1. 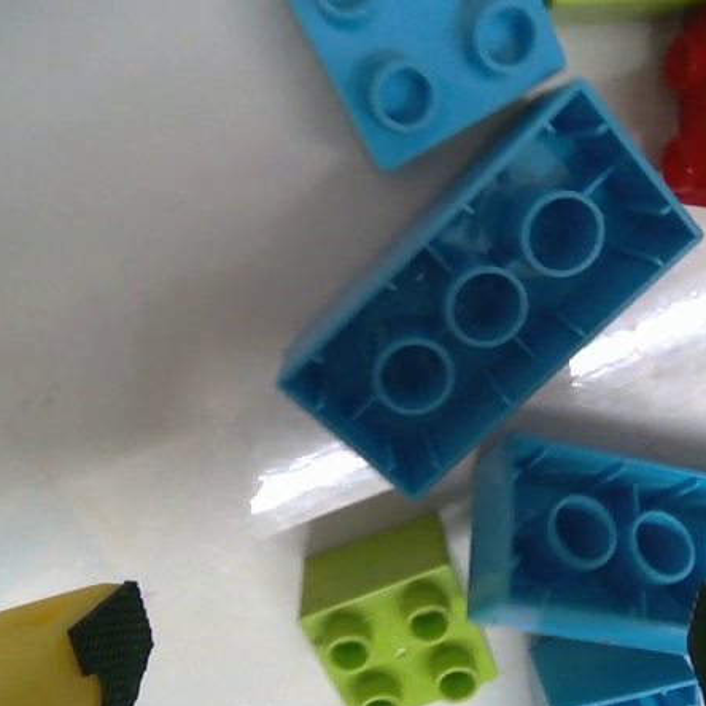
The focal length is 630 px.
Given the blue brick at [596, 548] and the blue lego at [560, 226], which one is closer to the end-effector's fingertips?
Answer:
the blue brick
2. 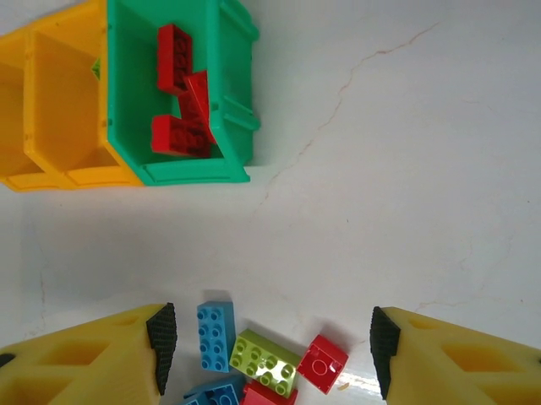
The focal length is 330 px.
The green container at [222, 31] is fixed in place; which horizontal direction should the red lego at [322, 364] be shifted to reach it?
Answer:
left
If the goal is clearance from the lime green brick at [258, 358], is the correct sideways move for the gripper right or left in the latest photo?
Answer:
right
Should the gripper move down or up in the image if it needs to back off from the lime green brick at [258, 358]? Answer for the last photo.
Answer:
up
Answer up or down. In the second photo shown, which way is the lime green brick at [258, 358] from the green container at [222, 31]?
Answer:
down
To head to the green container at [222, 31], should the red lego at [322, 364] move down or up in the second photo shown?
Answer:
up
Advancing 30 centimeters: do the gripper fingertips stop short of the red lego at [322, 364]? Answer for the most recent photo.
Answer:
nope
